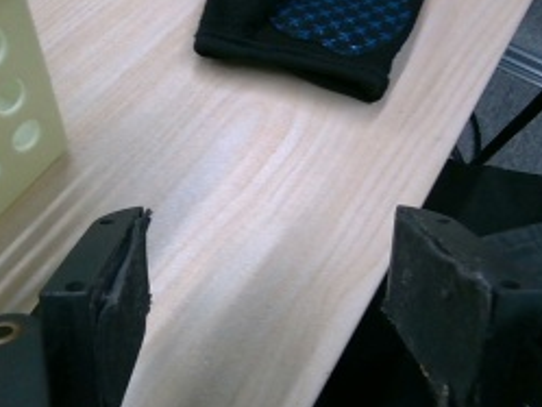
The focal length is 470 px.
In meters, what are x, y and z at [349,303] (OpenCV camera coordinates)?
(0.022, 0.028, 0.135)

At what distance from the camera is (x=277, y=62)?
0.17 meters

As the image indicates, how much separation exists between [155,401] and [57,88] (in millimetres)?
108

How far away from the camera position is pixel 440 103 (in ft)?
0.58

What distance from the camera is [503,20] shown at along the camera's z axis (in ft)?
0.67

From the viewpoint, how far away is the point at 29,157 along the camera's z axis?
0.415 ft

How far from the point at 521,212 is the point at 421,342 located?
226 millimetres

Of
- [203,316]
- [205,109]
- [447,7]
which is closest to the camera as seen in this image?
[203,316]

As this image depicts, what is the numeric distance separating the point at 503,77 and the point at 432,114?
142.4 centimetres

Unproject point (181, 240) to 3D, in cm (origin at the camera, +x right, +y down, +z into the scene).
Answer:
(-2.6, 1.1, 13.7)

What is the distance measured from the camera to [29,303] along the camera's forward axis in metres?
0.12

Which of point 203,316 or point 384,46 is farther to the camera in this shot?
point 384,46

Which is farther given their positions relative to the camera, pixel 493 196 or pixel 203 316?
pixel 493 196

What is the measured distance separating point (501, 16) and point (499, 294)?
6.96 inches

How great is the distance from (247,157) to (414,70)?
7.7cm

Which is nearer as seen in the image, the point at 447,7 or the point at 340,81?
the point at 340,81

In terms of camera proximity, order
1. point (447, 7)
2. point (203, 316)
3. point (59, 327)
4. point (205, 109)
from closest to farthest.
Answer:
point (59, 327)
point (203, 316)
point (205, 109)
point (447, 7)

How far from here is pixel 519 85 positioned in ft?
4.62

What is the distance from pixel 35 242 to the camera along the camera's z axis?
13.0cm

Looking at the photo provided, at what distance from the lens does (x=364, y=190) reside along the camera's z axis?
0.15 m

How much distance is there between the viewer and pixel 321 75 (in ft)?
0.56

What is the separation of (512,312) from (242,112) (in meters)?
0.11

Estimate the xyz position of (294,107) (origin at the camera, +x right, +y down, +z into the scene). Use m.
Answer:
(0.008, -0.033, 0.167)
